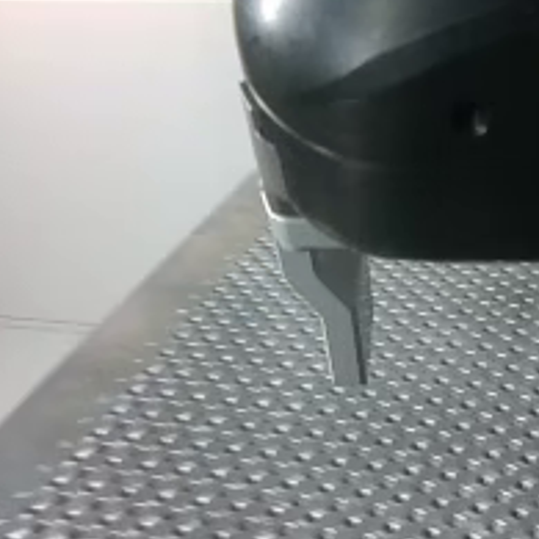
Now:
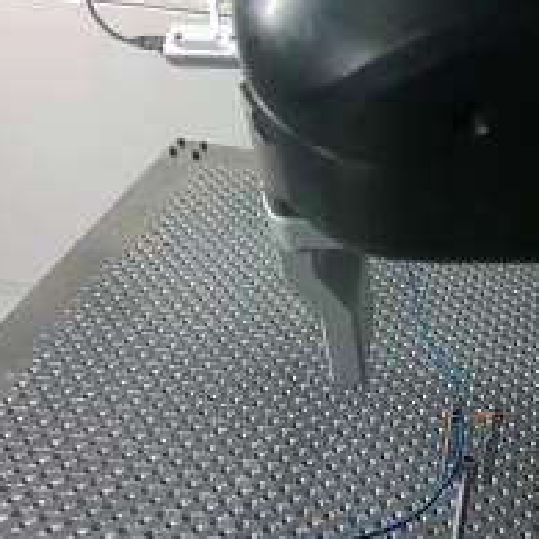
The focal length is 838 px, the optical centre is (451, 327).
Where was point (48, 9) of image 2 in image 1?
[159, 15]
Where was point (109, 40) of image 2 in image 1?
[225, 42]
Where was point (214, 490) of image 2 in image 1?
out of view
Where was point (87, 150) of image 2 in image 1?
[206, 173]
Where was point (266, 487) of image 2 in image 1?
out of view
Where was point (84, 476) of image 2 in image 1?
out of view
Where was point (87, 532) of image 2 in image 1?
out of view
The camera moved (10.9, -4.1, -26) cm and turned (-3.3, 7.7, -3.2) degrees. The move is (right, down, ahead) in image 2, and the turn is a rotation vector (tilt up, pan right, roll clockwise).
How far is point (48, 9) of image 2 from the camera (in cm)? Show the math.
Same point in image 1: (159, 15)
Lens distortion: small
Without the rotation = (159, 15) rotated by (3.3, -7.7, 3.2) degrees = (38, -82)
Parallax in y = -82 - 9 = -91 px
Pixels from centre = -82 - 327 = -409 px
Depth = (focal length · move down - pixels from centre · move ahead) / parallax = (838 · (-4.1) - (-409) · (-26)) / (-91) = (-3435.8 - 10634) / (-91) = -14069.8 / (-91) = 154.6 cm
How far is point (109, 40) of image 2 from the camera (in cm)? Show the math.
Same point in image 1: (225, 42)
Lens distortion: small
Without the rotation = (225, 42) rotated by (3.3, -7.7, 3.2) degrees = (111, -44)
Parallax in y = -44 - 40 = -84 px
Pixels from centre = -44 - 327 = -371 px
Depth = (focal length · move down - pixels from centre · move ahead) / parallax = (838 · (-4.1) - (-371) · (-26)) / (-84) = (-3435.8 - 9646) / (-84) = -13081.8 / (-84) = 155.7 cm
